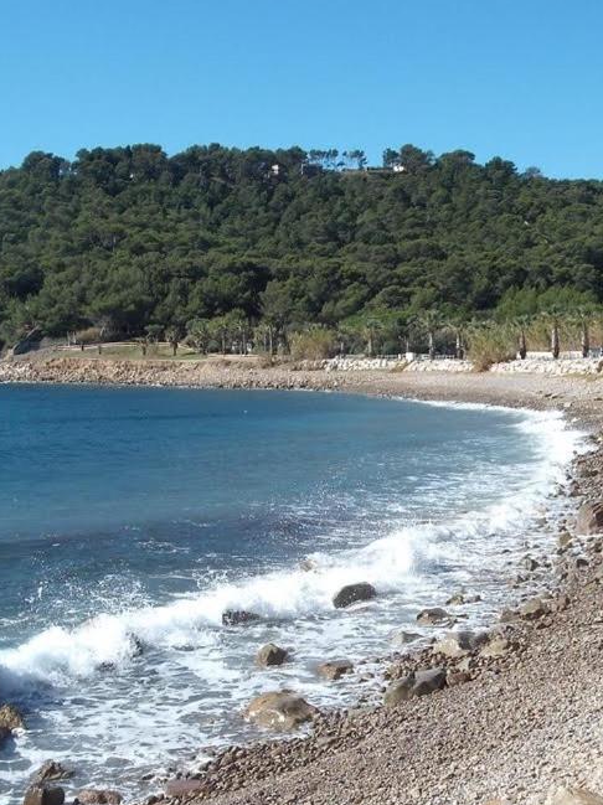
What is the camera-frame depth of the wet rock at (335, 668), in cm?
1026.6
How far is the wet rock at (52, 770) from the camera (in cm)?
791.4
